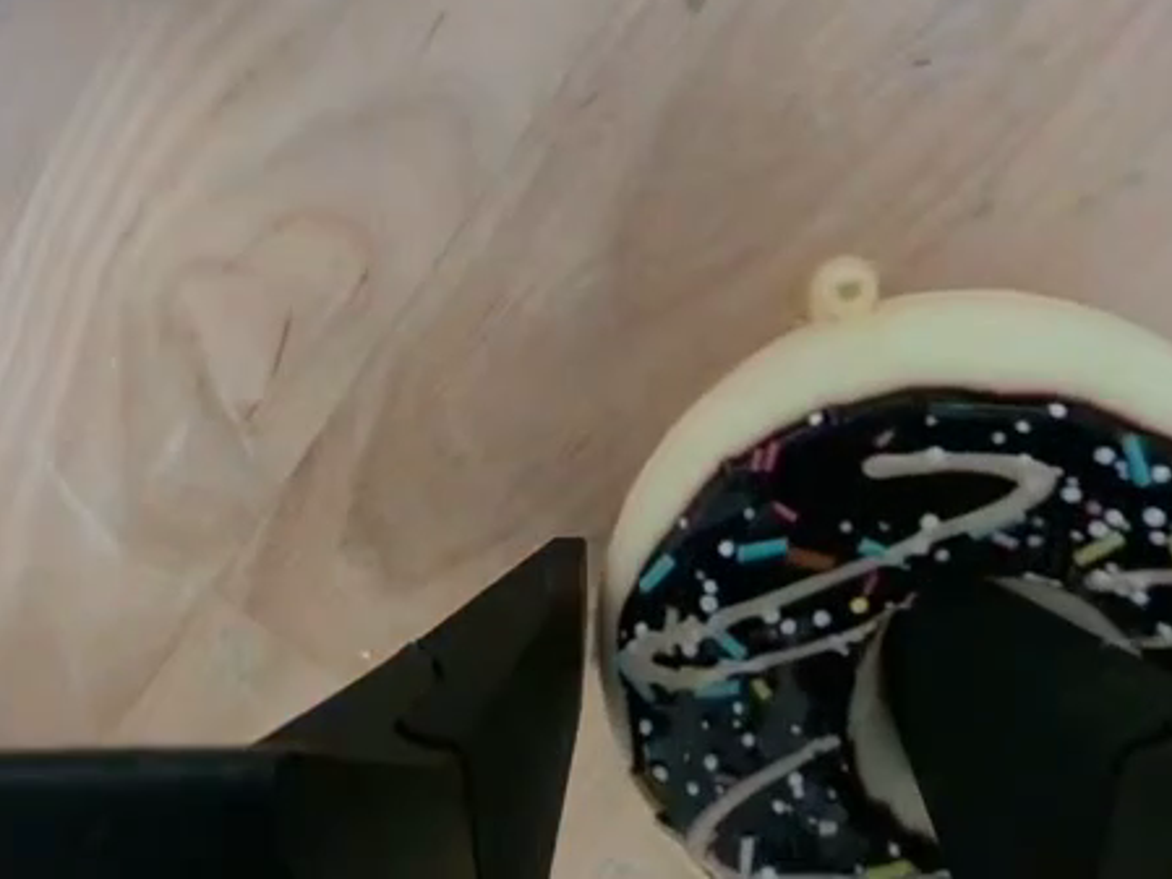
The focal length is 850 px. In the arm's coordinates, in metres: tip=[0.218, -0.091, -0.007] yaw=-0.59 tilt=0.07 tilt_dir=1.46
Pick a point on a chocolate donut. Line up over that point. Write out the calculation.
Chocolate donut: at (995, 533)
Spot straight below the gripper: (724, 566)
Error right in the picture ≈ 0.025 m
Error up in the picture ≈ 0.015 m
Picture right, in the arm's axes = (cos(yaw), sin(yaw)) = (cos(-0.59), sin(-0.59)) = (0.831, -0.556)
Picture up, in the arm's axes = (-sin(yaw), cos(yaw)) = (0.556, 0.831)
Move = error right × picture right + error up × picture up = 0.025 × (0.831, -0.556) + 0.015 × (0.556, 0.831) = (0.029, -0.001) m
Goal = tip + move = (0.218, -0.091) + (0.029, -0.001) = (0.247, -0.092) m
Length of the move = √(0.029² + (-0.001)²) = 0.029 m
Already lined up (within 0.02 m)? 0.029 ≥ 0.02, so no
